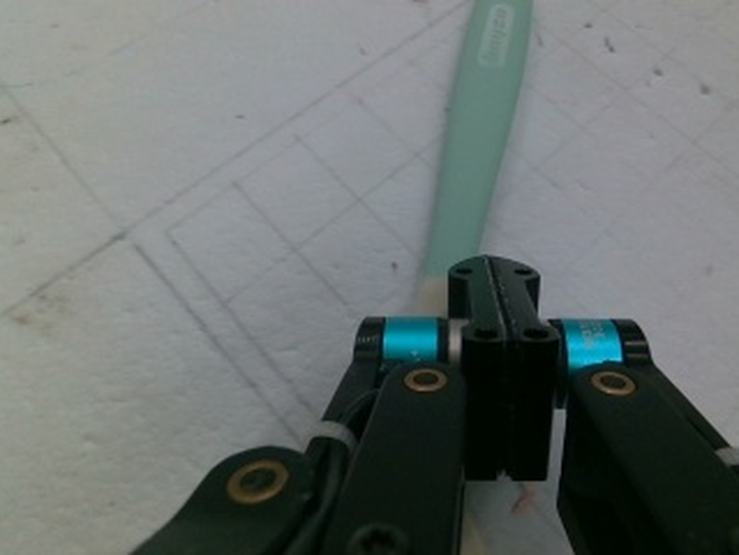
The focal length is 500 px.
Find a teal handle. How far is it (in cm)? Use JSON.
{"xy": [497, 40], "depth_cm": 14.6}
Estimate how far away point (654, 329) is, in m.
0.115
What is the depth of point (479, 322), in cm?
7.9
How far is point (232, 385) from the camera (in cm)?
10.5
